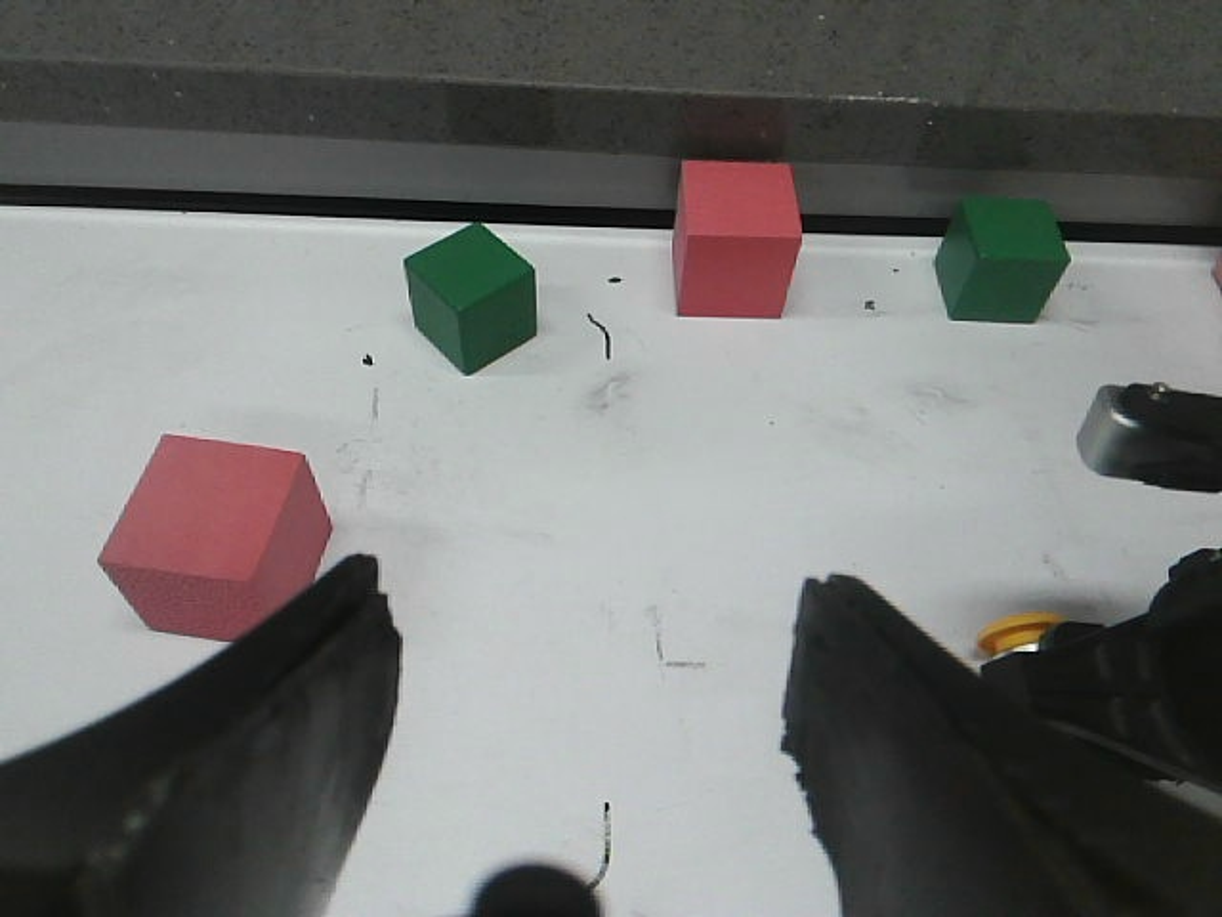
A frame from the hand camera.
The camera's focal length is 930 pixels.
In reality, the pink cube at (222,530) is 8.2 cm wide.
Of the pink cube at (222,530) and the green cube at (468,281), the lower depth value goes to the pink cube.
